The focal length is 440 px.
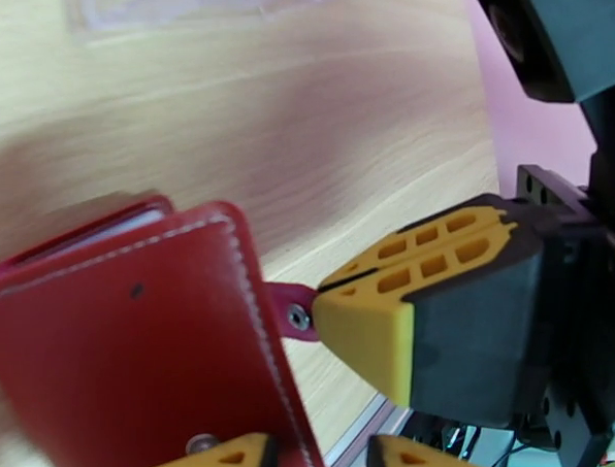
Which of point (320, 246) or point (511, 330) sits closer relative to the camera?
point (511, 330)

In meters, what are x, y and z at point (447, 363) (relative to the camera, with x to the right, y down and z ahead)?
(0.037, 0.034, 0.108)

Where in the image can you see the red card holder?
(134, 347)

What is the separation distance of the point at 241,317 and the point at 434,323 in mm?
48

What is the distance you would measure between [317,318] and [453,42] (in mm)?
370

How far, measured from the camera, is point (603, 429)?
0.276 feet

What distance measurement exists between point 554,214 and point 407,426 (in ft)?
0.753

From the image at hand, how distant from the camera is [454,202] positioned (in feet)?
1.194

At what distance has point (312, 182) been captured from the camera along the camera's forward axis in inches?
8.04

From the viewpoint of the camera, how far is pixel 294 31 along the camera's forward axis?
0.637ft

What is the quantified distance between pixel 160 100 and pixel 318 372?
14.3 centimetres

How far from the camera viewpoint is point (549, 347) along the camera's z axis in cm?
10.8

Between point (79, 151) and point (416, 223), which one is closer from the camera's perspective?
point (79, 151)

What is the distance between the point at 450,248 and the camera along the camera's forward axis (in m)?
0.118

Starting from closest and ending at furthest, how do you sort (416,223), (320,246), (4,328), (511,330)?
(4,328) < (511,330) < (416,223) < (320,246)

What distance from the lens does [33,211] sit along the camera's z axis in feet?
0.338

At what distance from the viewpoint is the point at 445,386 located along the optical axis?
11.1 centimetres

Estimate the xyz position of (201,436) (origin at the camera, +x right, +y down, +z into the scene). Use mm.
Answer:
(-24, 46, 90)
